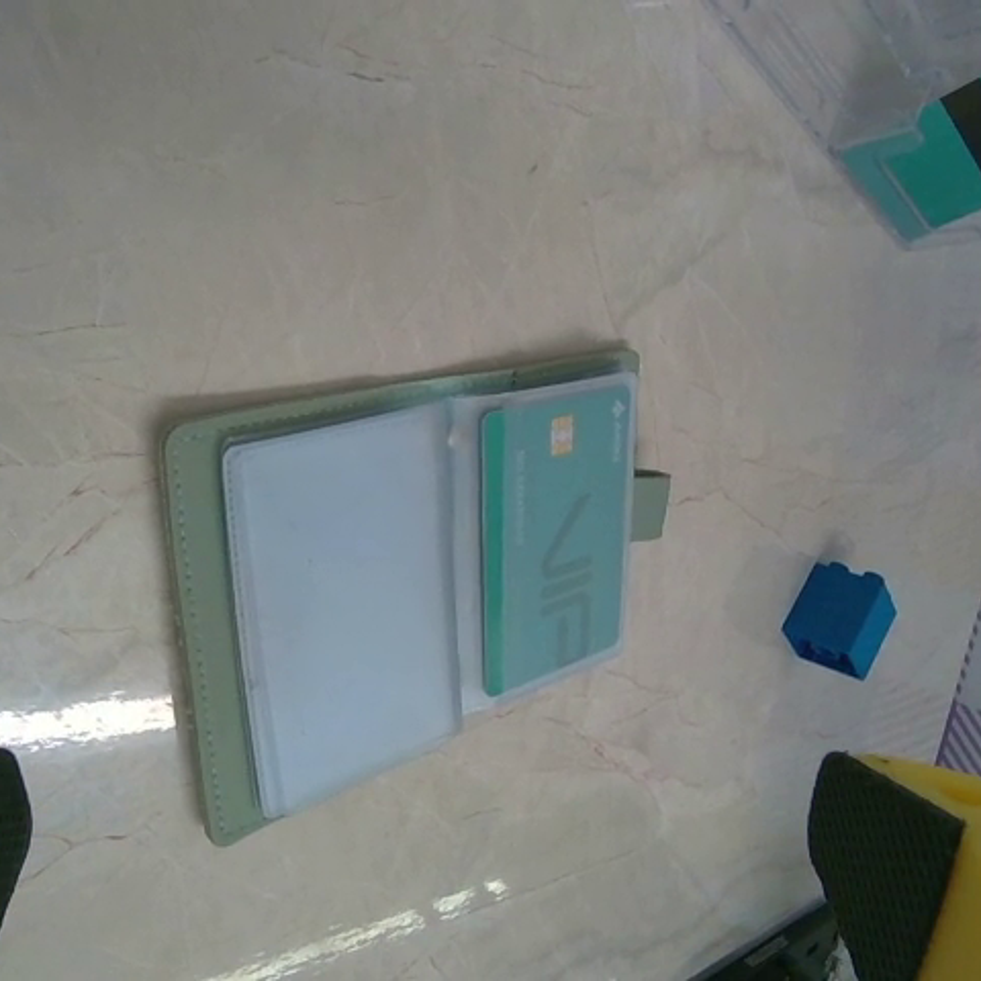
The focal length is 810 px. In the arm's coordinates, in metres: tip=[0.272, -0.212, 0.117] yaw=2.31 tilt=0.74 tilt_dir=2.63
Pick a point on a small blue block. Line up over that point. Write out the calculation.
Small blue block: at (843, 614)
Where the gripper would land: (101, 579)
Gap right in the image ~ 0.318 m
Gap up in the image ~ -0.085 m
Image right, in the arm's axes = (cos(yaw), sin(yaw)) = (cos(2.31), sin(2.31)) = (-0.674, 0.739)
Image up, in the arm's axes = (-sin(yaw), cos(yaw)) = (-0.739, -0.674)
Move = gap right * image right + gap up * image up = 0.318 * (-0.674, 0.739) + (-0.085) * (-0.739, -0.674) = (-0.152, 0.292) m
Target = tip + move = (0.272, -0.212) + (-0.152, 0.292) = (0.120, 0.080) m
Distance to move = sqrt((-0.152)**2 + 0.292**2) = 0.329 m
Lined up before moving (within 0.02 m)? 0.329 >= 0.02, so no
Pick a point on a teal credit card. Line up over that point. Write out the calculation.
Teal credit card: at (556, 454)
Where the gripper would land: (101, 579)
Gap right in the image ~ 0.122 m
Gap up in the image ~ 0.013 m
Image right, in the arm's axes = (cos(yaw), sin(yaw)) = (cos(2.31), sin(2.31)) = (-0.674, 0.739)
Image up, in the arm's axes = (-sin(yaw), cos(yaw)) = (-0.739, -0.674)
Move = gap right * image right + gap up * image up = 0.122 * (-0.674, 0.739) + 0.013 * (-0.739, -0.674) = (-0.092, 0.081) m
Target = tip + move = (0.272, -0.212) + (-0.092, 0.081) = (0.180, -0.131) m
Distance to move = sqrt((-0.092)**2 + 0.081**2) = 0.123 m
Lined up before moving (within 0.02 m)? 0.123 >= 0.02, so no
